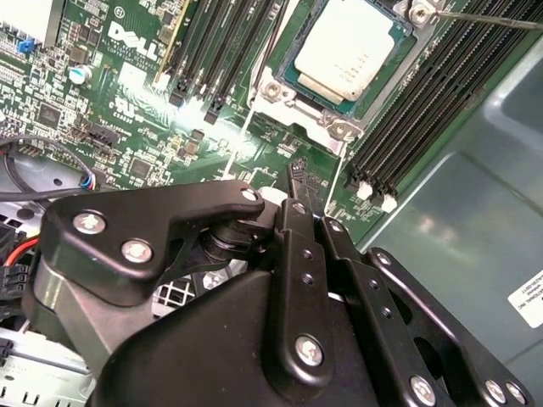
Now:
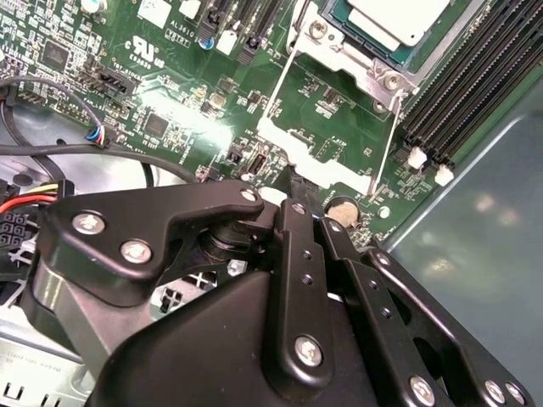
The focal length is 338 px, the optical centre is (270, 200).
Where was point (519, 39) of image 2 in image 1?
[445, 91]
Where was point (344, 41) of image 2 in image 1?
[296, 97]
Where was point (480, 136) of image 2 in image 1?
[420, 167]
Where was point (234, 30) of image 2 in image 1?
[201, 93]
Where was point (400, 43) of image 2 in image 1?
[344, 99]
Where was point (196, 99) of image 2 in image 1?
[173, 146]
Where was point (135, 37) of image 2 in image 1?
[117, 99]
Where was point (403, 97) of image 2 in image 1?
[350, 140]
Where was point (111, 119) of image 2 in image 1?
[100, 164]
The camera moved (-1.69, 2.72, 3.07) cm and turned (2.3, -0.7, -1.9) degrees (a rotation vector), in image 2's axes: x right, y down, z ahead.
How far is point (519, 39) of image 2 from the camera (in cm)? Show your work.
In image 1: (445, 91)
Lens distortion: small
Without the rotation = (445, 91) rotated by (-2.3, 0.7, 1.9) degrees = (451, 111)
Disparity in y = 111 - 39 = 72 px
Pixels from centre = 111 - 200 = -89 px
Depth = (focal length * move down - pixels from centre * move ahead) / disparity = (338 * 2.72 - (-89) * 3.07) / 72 = (919.36 - (-273.23)) / 72 = 1192.59 / 72 = 16.6 cm
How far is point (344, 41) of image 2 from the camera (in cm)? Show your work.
In image 1: (296, 97)
Lens distortion: small
Without the rotation = (296, 97) rotated by (-2.3, 0.7, 1.9) degrees = (303, 113)
Disparity in y = 113 - 41 = 72 px
Pixels from centre = 113 - 200 = -87 px
Depth = (focal length * move down - pixels from centre * move ahead) / disparity = (338 * 2.72 - (-87) * 3.07) / 72 = (919.36 - (-267.09)) / 72 = 1186.45 / 72 = 16.5 cm
